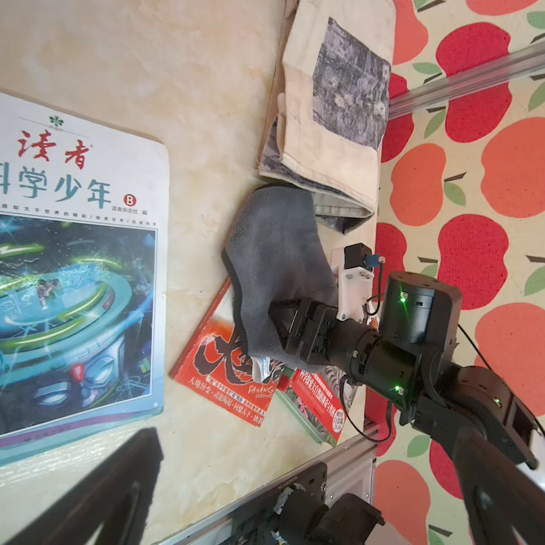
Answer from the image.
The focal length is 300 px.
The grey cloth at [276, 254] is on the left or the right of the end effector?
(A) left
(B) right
A
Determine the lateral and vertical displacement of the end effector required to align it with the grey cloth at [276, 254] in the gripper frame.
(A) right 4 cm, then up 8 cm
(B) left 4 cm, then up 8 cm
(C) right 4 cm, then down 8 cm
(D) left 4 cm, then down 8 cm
D
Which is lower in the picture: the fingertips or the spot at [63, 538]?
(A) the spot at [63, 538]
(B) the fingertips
A
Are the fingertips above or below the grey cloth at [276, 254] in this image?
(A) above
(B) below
B
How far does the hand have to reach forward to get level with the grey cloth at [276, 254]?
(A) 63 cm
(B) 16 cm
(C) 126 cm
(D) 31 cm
D
